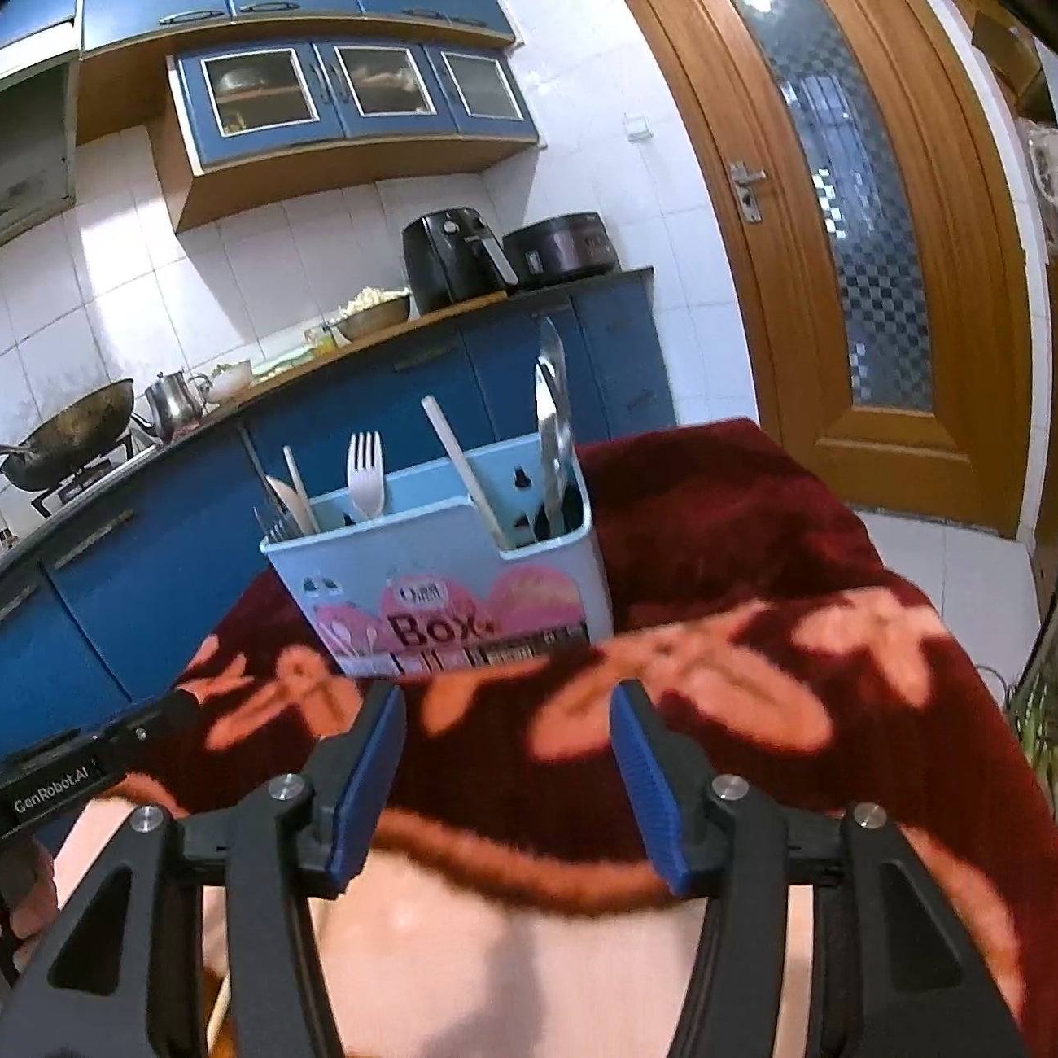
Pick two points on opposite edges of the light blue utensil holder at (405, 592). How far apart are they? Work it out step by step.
Physical size: about 12.5 cm
Opposite edges: (410, 468), (461, 667)
Apparent size = sqrt((461 - 410)^2 + (667 - 468)^2) = 205 px
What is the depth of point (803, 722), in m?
0.18
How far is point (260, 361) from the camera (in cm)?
109.1
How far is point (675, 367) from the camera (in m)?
1.44
